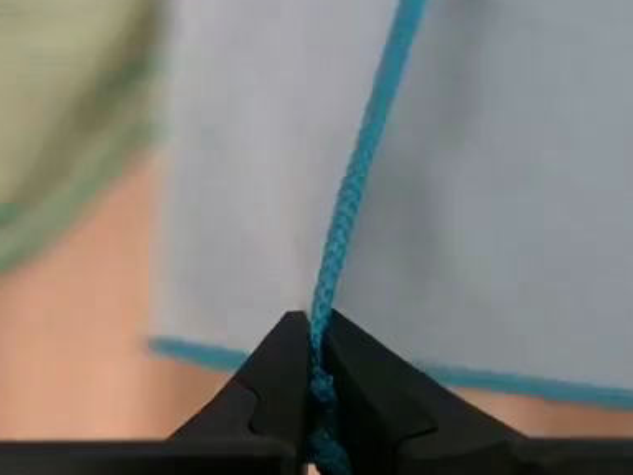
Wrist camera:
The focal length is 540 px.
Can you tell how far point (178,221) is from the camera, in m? About 0.198 m from the camera.
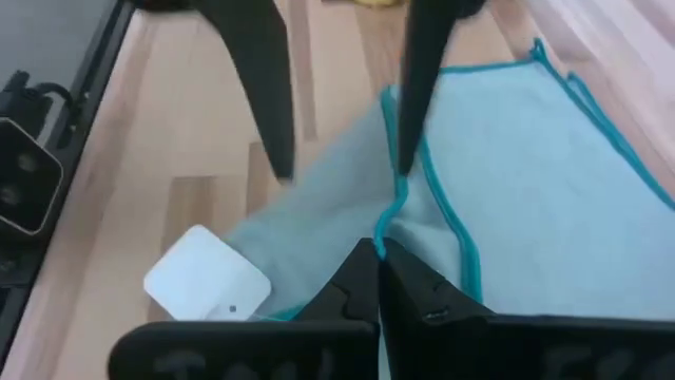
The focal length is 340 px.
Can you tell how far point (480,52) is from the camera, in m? About 0.296 m from the camera.
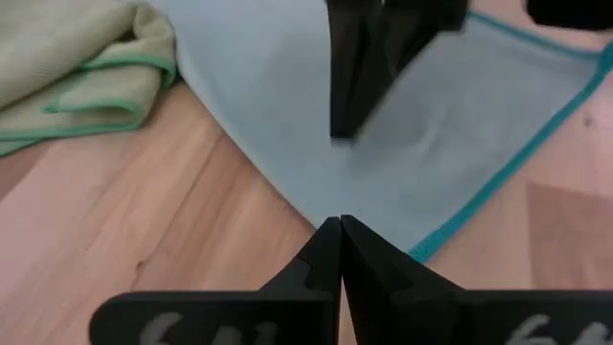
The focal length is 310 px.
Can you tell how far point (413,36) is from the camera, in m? About 0.141 m from the camera.
